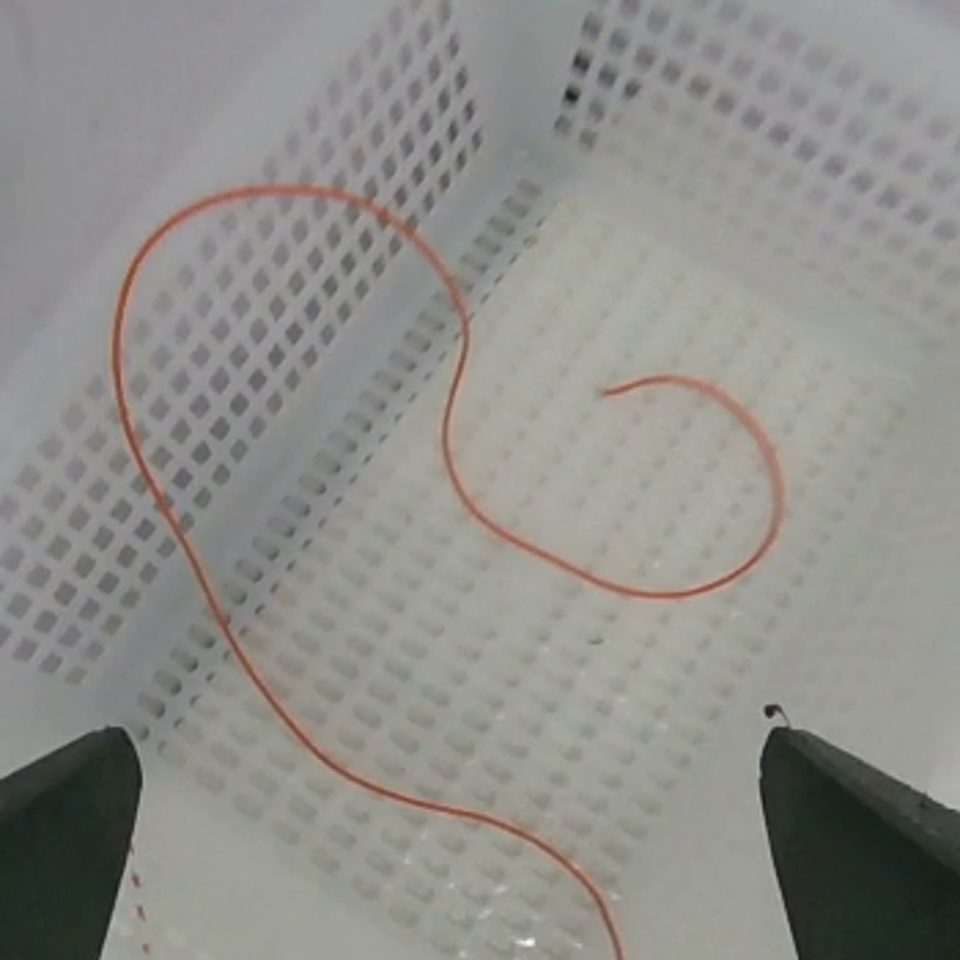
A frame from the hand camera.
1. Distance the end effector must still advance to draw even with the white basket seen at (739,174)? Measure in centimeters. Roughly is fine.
~28 cm
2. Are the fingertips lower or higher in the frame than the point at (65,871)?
higher
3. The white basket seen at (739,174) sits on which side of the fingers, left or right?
right
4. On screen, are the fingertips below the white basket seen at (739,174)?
yes
